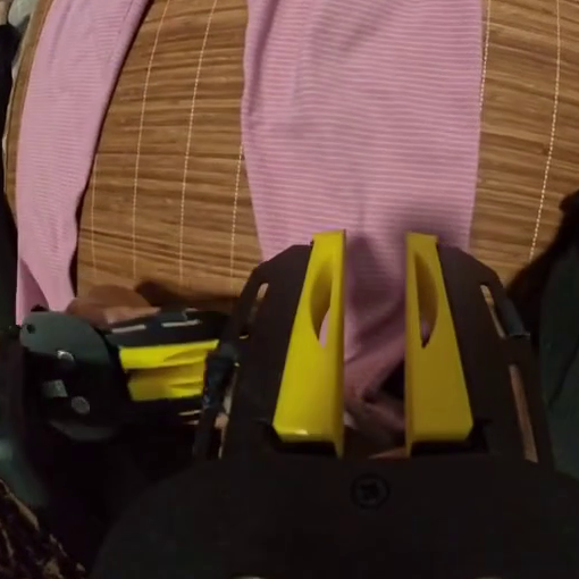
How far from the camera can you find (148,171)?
31.2cm

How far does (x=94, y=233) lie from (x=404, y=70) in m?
0.384

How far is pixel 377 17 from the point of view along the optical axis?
7.62 inches

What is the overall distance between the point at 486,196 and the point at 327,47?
0.607 ft

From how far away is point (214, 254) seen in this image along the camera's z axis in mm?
312

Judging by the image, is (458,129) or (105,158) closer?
(458,129)

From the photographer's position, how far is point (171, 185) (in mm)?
306

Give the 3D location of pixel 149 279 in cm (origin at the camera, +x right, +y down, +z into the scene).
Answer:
(-16.0, -0.8, 35.2)

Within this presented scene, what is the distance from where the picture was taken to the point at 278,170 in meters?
0.263

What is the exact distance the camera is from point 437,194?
224mm

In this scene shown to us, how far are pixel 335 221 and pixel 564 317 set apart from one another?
18.5 centimetres

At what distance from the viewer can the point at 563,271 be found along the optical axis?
143 millimetres

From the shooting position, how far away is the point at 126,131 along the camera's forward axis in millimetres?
308

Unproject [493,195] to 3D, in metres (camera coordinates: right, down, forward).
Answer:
(0.161, -0.074, 0.210)

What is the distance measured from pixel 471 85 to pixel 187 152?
0.264m

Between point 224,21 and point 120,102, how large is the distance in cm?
14.7

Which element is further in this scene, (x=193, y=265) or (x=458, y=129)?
(x=193, y=265)

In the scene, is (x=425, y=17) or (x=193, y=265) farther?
(x=193, y=265)

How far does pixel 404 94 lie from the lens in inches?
8.21

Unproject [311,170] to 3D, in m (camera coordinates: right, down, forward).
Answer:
(0.016, -0.098, 0.253)

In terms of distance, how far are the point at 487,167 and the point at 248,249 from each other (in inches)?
8.77
